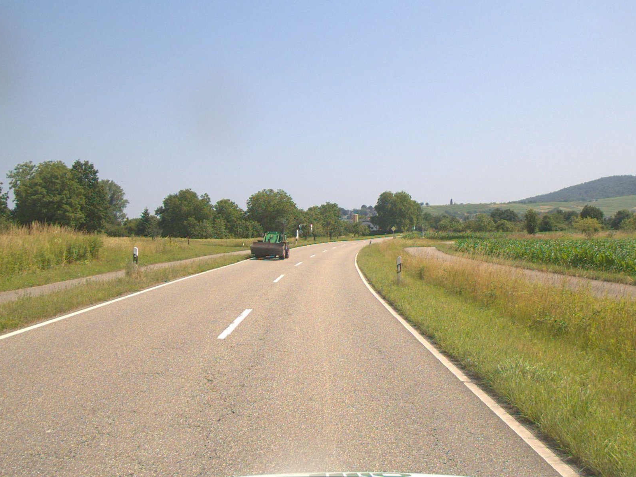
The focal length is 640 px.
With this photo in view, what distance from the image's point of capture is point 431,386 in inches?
274

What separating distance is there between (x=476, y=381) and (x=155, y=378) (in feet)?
11.7

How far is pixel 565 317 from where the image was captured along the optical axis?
1006 centimetres

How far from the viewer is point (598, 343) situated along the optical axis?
8.67 m

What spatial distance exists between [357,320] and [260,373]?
518cm

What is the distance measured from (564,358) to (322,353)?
10.2 ft

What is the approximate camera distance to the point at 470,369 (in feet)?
25.6

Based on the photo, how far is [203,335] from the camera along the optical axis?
33.1 feet

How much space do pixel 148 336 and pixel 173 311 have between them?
3.37 metres

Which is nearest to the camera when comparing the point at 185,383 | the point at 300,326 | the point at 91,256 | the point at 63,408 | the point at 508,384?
the point at 63,408

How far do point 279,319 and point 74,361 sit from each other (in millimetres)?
5094

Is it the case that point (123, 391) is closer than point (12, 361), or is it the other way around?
point (123, 391)

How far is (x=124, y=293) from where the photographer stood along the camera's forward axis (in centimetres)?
1584

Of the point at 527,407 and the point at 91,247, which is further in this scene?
the point at 91,247

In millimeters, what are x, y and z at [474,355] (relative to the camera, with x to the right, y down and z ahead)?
(1936, 1383, 7917)

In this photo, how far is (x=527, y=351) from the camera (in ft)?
25.2

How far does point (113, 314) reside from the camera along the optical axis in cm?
1228

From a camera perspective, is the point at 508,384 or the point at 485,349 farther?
the point at 485,349

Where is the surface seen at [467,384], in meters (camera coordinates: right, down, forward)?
(1.63, 1.52, 6.99)

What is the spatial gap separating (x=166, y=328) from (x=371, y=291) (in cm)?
937

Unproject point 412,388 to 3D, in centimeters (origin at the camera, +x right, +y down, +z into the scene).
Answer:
(100, 152, 682)

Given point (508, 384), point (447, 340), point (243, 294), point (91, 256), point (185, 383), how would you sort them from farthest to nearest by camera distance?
point (91, 256) → point (243, 294) → point (447, 340) → point (185, 383) → point (508, 384)

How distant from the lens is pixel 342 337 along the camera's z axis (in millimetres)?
10216
